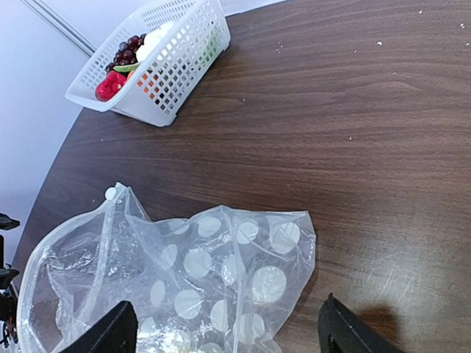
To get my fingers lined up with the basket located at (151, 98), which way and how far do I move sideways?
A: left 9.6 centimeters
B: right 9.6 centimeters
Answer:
A: left 9.6 centimeters
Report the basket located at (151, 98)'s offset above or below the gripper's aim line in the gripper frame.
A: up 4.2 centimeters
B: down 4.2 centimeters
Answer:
A: up 4.2 centimeters
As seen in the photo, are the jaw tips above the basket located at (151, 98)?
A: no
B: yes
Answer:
A: no
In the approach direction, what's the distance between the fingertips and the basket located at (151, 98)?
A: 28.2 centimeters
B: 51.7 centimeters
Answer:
A: 28.2 centimeters
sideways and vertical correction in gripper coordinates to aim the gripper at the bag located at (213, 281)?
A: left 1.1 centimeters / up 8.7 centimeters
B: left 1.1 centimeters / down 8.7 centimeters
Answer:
B: left 1.1 centimeters / down 8.7 centimeters
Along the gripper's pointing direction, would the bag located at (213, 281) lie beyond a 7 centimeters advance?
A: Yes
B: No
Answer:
A: Yes
